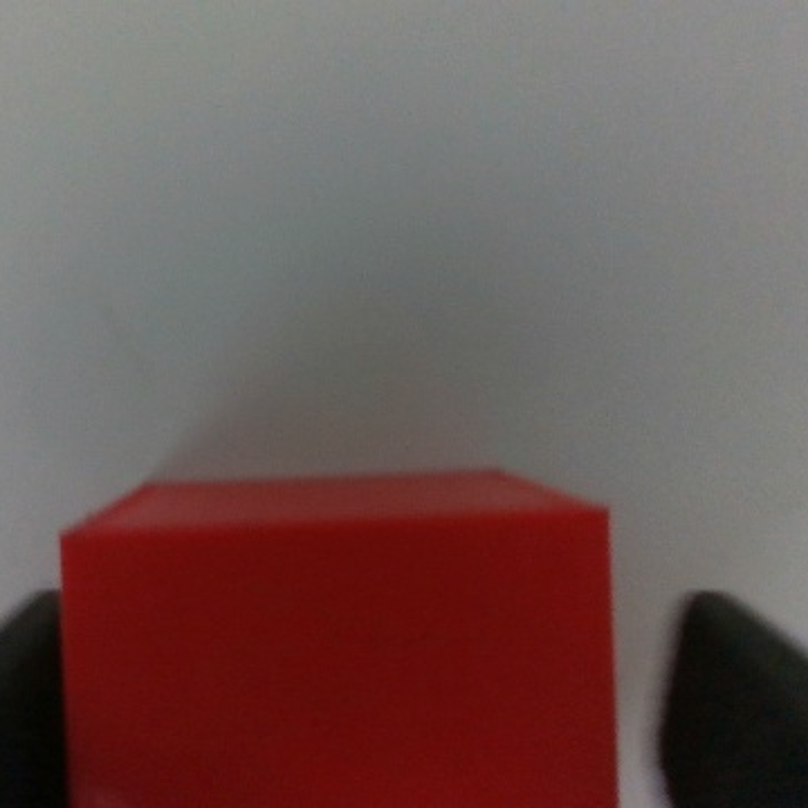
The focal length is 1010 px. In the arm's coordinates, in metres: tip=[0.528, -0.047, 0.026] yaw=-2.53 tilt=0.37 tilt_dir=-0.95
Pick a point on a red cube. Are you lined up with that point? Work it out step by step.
Red cube: at (342, 631)
Where the gripper would land: (376, 672)
Error right in the picture ≈ -0.004 m
Error up in the picture ≈ 0.008 m
Picture right, in the arm's axes = (cos(yaw), sin(yaw)) = (cos(-2.53), sin(-2.53)) = (-0.819, -0.574)
Picture up, in the arm's axes = (-sin(yaw), cos(yaw)) = (0.574, -0.819)
Move = error right × picture right + error up × picture up = -0.004 × (-0.819, -0.574) + 0.008 × (0.574, -0.819) = (0.008, -0.004) m
New position = tip + move = (0.528, -0.047) + (0.008, -0.004) = (0.536, -0.051) m
Length of the move = √(0.008² + (-0.004)²) = 0.009 m
Lined up (within 0.02 m)? 0.009 < 0.02, so yes
